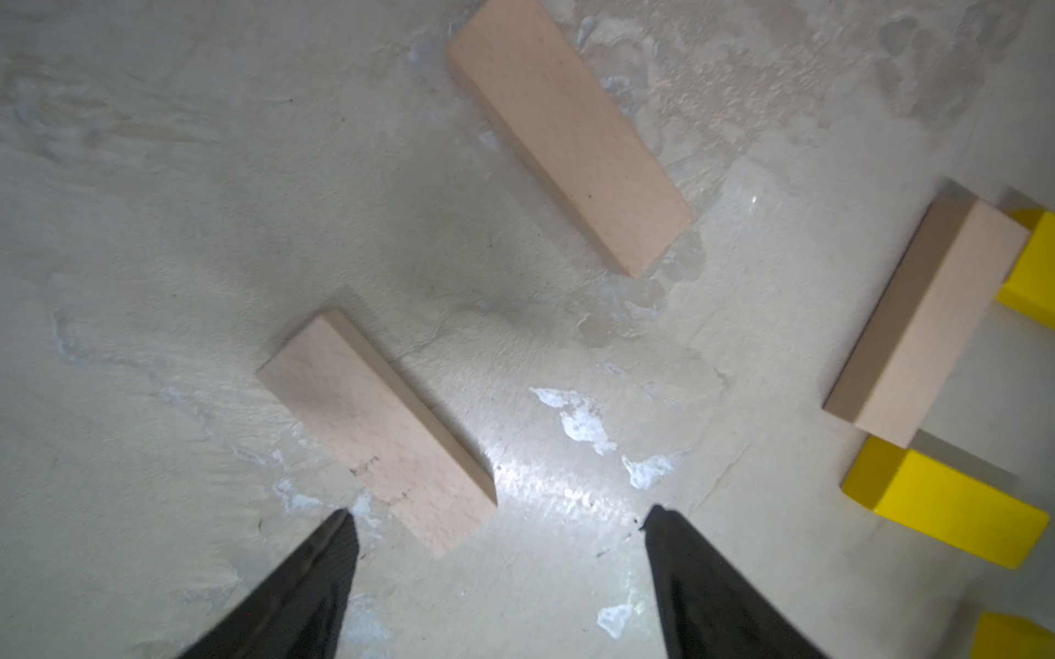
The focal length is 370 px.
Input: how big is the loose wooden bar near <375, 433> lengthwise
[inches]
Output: Around 3.5 inches, longest side.
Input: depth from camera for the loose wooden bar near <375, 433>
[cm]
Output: Looks like 12.6 centimetres.
